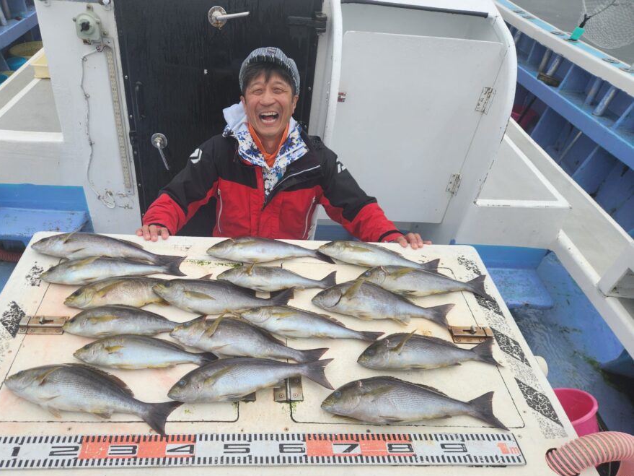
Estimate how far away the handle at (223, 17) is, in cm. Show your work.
Opposite edges: (209, 9), (248, 16)
Physical size ≈ 13.0 cm
Apparent size = √((248 - 209)² + (16 - 9)²) = 40 px
Focal length ≈ 470 px
Distance from the camera = focal length × physical size / apparent size = 470 × 13.0 / 40 = 152.8 cm
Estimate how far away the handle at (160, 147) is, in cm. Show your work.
Opposite edges: (163, 134), (166, 170)
Physical size ≈ 14.4 cm
Apparent size = √((166 - 163)² + (170 - 134)²) = 36 px
Distance from the camera = focal length × physical size / apparent size = 470 × 14.4 / 36 = 188.0 cm
